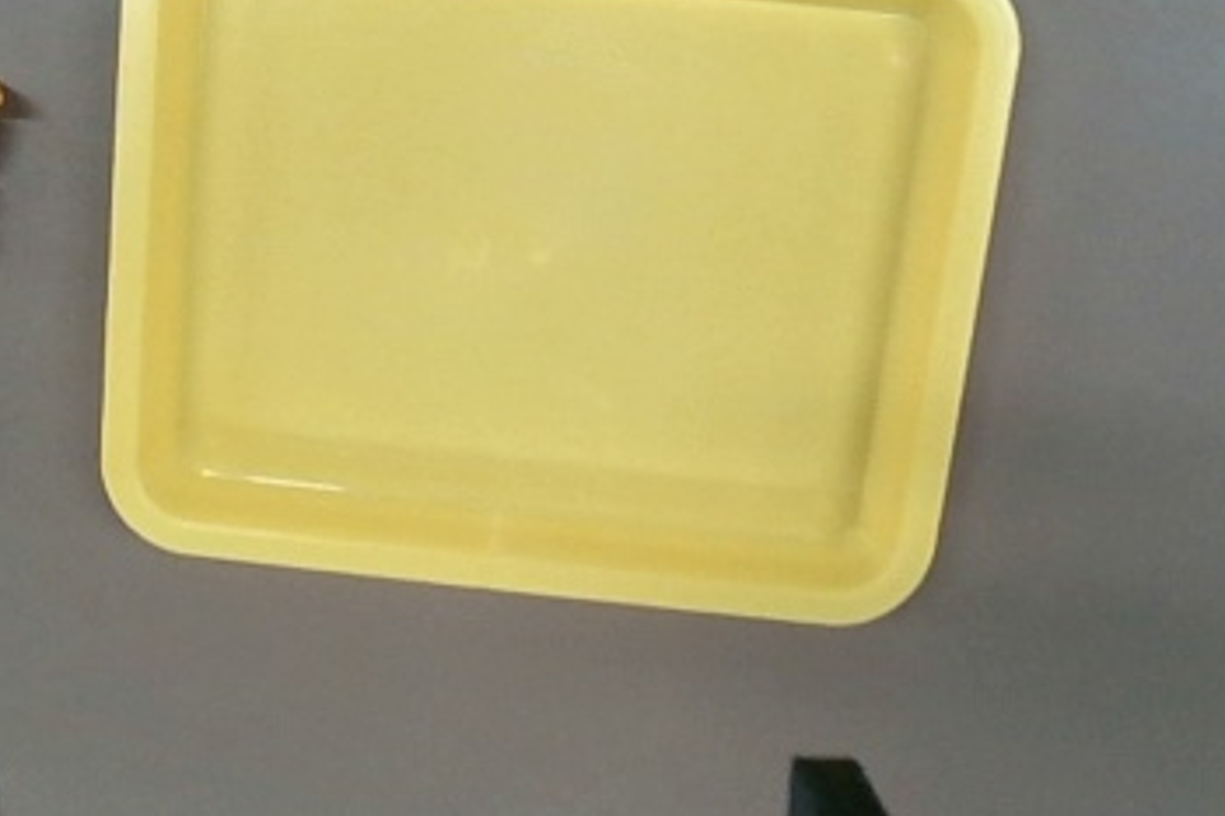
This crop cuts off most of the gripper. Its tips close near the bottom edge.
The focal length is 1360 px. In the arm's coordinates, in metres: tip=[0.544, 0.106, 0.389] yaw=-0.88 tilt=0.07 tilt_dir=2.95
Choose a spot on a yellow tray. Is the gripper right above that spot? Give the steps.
Yellow tray: at (547, 239)
Spot straight below the gripper: (514, 288)
Error right in the picture ~ 0.013 m
Error up in the picture ~ 0.020 m
Picture right, in the arm's axes = (cos(yaw), sin(yaw)) = (cos(-0.88), sin(-0.88)) = (0.637, -0.771)
Picture up, in the arm's axes = (-sin(yaw), cos(yaw)) = (0.771, 0.637)
Move = error right * picture right + error up * picture up = 0.013 * (0.637, -0.771) + 0.020 * (0.771, 0.637) = (0.024, 0.003) m
Target = tip + move = (0.544, 0.106) + (0.024, 0.003) = (0.568, 0.109) m
Distance to move = sqrt(0.024**2 + 0.003**2) = 0.024 m
Lined up (within 0.02 m)? 0.024 >= 0.02, so no
